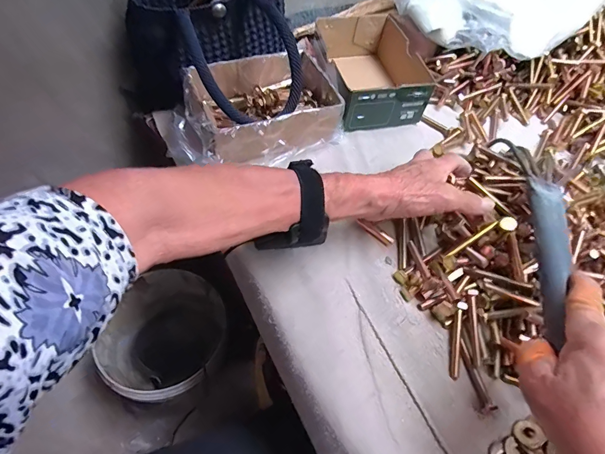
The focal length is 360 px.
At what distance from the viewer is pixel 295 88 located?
415mm

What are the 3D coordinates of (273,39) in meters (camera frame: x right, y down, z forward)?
(-0.037, -0.246, 0.477)

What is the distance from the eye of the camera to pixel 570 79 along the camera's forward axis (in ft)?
1.76

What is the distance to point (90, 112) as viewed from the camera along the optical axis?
0.53m

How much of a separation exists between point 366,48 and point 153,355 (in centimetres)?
76.9

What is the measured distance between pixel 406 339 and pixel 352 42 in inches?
18.11

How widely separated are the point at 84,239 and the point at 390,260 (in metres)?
0.28

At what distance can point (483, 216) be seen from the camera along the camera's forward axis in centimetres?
35.6

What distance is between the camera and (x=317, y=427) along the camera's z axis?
0.30 meters

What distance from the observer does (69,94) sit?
49.9 cm

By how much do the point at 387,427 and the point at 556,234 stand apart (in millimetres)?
211

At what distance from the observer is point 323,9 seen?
0.58 m

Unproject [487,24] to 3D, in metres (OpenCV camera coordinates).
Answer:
(0.257, -0.281, 0.506)

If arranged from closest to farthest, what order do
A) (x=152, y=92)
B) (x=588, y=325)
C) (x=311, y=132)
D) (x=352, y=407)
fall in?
(x=588, y=325), (x=352, y=407), (x=311, y=132), (x=152, y=92)

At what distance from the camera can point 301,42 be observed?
58.9cm

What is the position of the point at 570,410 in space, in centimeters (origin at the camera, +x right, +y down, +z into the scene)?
(14.6, 10.0, 19.8)

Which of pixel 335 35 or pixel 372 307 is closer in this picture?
pixel 372 307

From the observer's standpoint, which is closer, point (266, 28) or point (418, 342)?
point (418, 342)

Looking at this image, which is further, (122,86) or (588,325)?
(122,86)

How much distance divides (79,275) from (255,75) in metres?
0.38

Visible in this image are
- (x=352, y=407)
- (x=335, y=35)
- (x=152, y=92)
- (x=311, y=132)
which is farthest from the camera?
(x=335, y=35)

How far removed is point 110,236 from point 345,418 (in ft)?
0.73

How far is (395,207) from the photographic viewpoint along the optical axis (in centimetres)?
33.0
